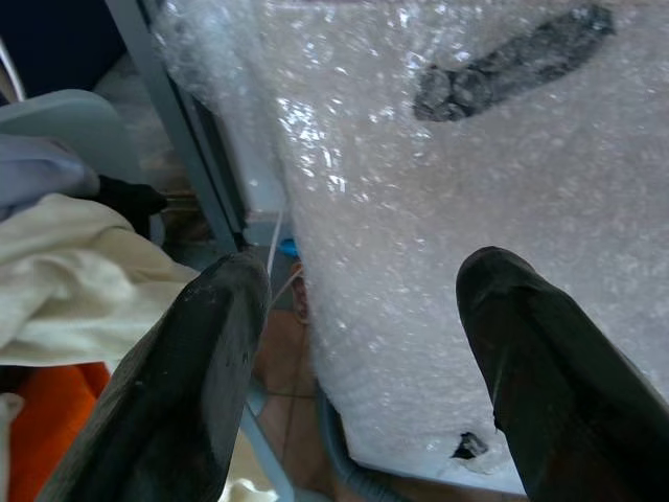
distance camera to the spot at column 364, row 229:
0.189 m.
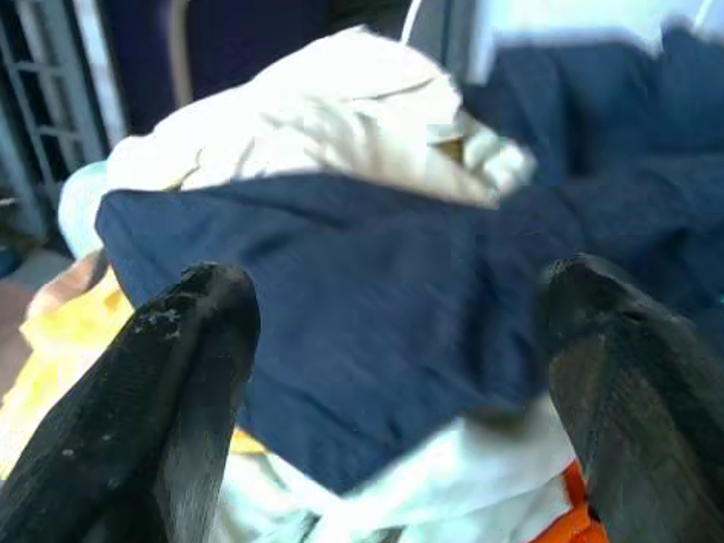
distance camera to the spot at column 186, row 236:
0.248 m.
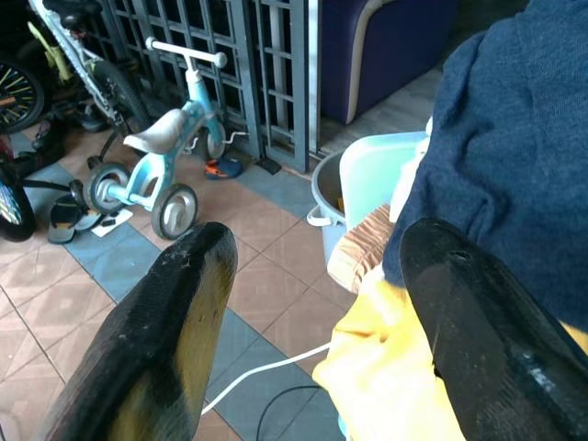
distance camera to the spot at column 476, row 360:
0.067 m.
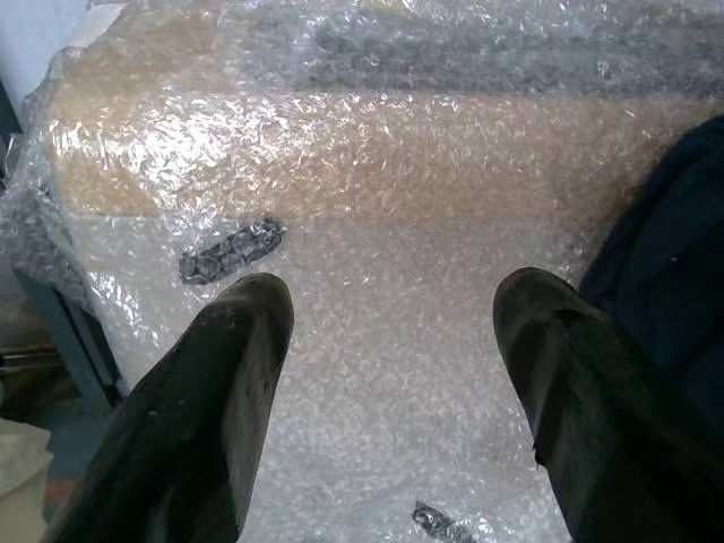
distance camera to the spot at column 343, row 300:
0.232 m.
